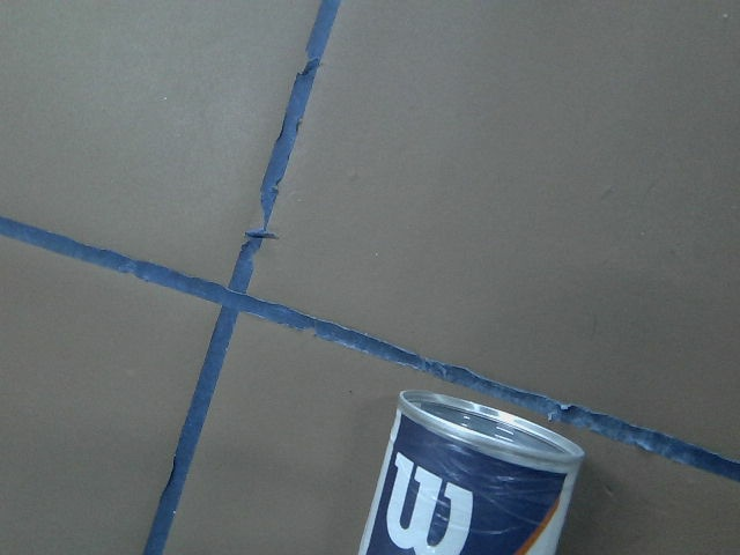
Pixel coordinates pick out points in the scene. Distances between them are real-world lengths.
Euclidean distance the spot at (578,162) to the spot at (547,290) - 6.5 cm
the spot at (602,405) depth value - 25.4 cm
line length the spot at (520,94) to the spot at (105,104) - 22.8 cm
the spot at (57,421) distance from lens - 29.4 cm
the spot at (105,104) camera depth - 30.4 cm
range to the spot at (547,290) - 26.2 cm
